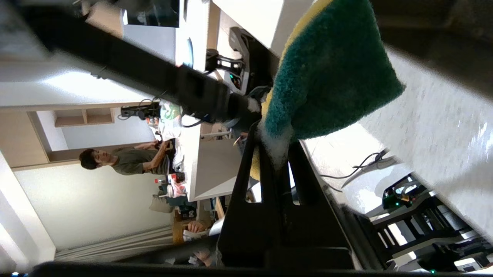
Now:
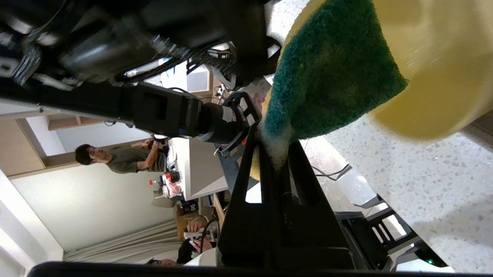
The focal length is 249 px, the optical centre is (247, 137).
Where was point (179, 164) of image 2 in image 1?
[185, 165]
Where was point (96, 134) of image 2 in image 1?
[101, 134]
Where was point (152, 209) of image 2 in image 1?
[149, 213]
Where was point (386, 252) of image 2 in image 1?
[391, 256]
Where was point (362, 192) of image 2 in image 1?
[367, 200]
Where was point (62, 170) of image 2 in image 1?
[65, 166]
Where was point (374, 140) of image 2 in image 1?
[400, 115]
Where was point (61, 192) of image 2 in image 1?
[61, 188]
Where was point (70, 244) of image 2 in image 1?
[63, 243]
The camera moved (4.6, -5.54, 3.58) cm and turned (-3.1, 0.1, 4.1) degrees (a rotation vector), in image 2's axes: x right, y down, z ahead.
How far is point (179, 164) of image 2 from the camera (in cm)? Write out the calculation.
Same point in image 1: (185, 165)
Lens distortion: small
Corrected for the turn = (185, 165) rotated by (3.1, -0.1, -4.1) degrees = (187, 156)
Shift in x = 187 − 179 = 8 px, too small to triangulate
Depth ≈ 172.5 cm
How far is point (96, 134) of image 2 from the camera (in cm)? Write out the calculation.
Same point in image 1: (101, 134)
Lens distortion: small
Corrected for the turn = (101, 134) rotated by (3.1, -0.1, -4.1) degrees = (100, 131)
Shift in x = 100 − 96 = 4 px, too small to triangulate
Depth ≈ 470.6 cm
